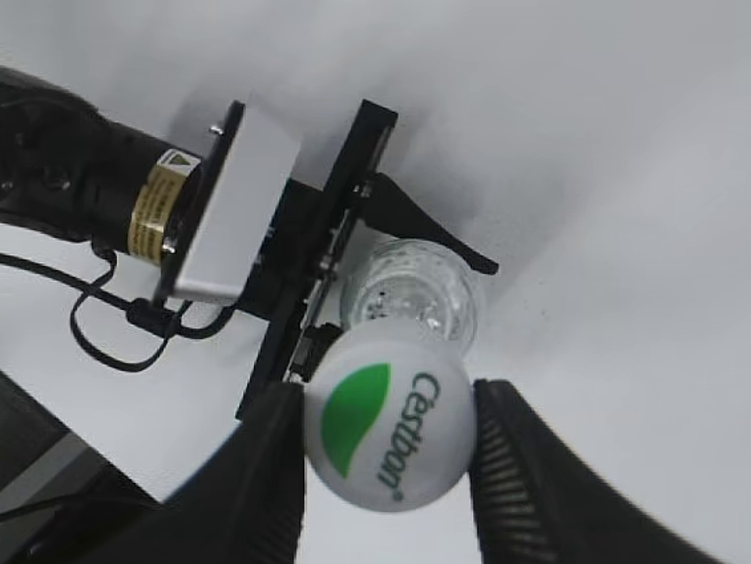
Can you tell how far the white cap at <390, 431> is from the camera? (in millimeters)
109 millimeters
In this image, is the white cap at <390, 431> narrower than 61 millimeters?
yes
